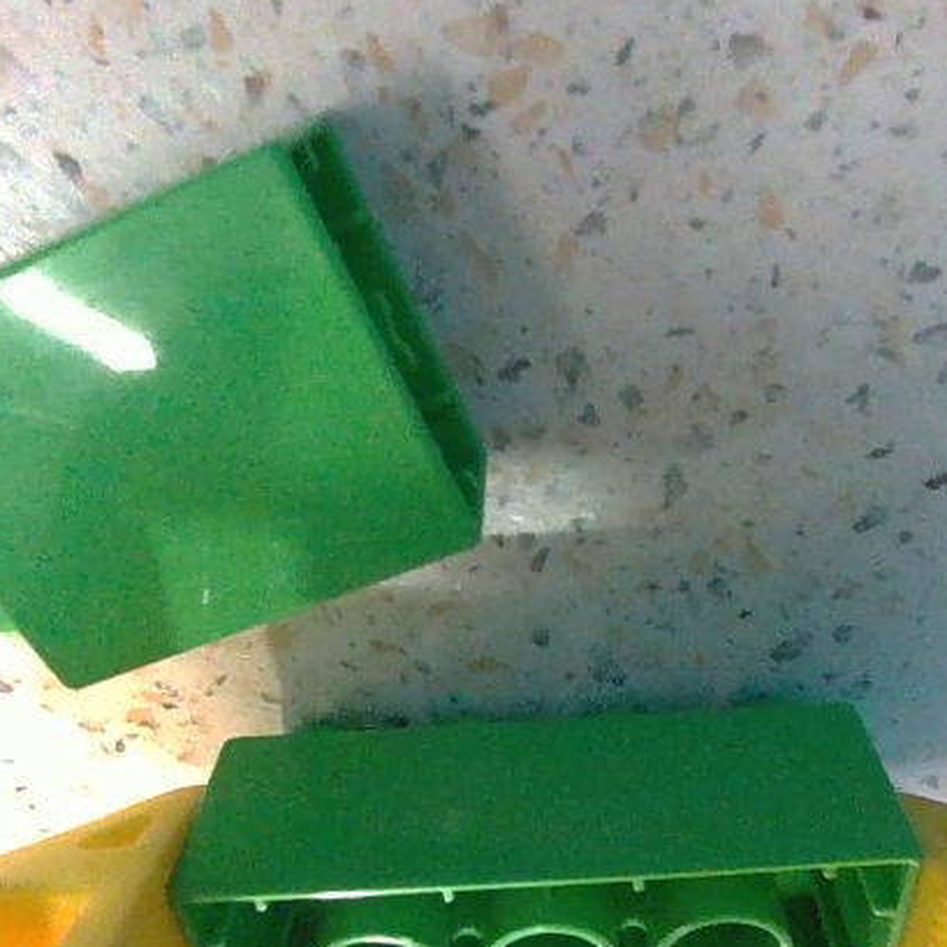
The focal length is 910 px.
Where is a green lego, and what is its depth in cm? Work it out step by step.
Position in the image: (179, 429)
Edge pixels: (65, 244), (246, 627)
Apparent size = √((246 - 65)² + (627 - 244)²) = 424 px
Actual size ≈ 3.1 cm
Distance from the camera = focal length × actual size / apparent size = 910 × 3.1 / 424 = 6.7 cm
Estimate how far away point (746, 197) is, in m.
0.07
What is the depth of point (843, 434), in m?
0.08
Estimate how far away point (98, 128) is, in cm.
6.8
